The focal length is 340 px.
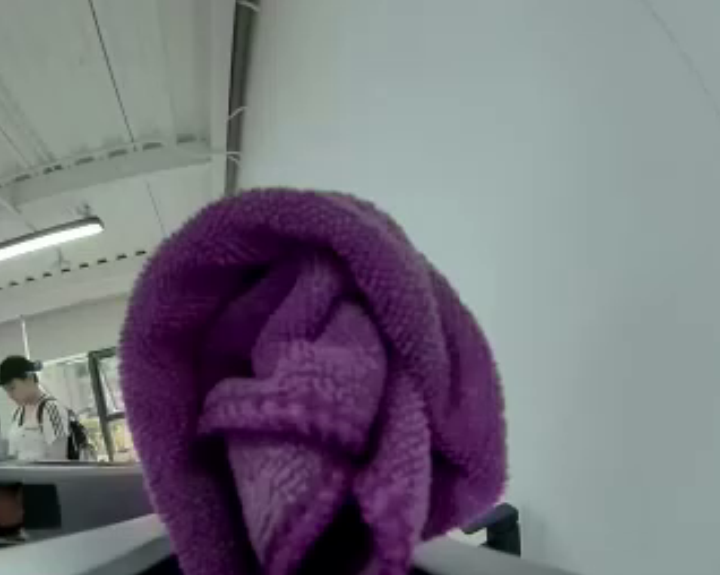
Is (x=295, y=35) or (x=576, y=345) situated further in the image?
(x=295, y=35)

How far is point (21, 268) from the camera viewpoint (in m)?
2.910

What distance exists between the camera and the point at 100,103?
1.604 meters

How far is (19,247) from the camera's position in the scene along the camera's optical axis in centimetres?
188.0

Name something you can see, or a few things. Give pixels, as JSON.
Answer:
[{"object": "cloth", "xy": [313, 397]}]

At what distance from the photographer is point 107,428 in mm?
3514

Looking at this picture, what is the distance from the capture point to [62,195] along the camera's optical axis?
1.912m

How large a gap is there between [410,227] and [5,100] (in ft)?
7.455

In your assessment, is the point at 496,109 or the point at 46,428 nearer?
the point at 496,109

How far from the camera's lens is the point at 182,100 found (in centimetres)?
190.8

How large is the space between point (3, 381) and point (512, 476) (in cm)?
216.6

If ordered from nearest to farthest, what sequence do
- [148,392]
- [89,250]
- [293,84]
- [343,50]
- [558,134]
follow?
[148,392] < [558,134] < [343,50] < [293,84] < [89,250]

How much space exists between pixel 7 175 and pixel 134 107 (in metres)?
1.130

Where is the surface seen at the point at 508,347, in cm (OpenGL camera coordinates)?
(26.5, -10.0, -59.9)

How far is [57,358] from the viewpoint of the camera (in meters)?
3.446

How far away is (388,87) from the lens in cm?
76.8

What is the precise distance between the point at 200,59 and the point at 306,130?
109.3 centimetres

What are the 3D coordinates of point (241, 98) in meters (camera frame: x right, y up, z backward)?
(-0.711, 1.251, -2.024)
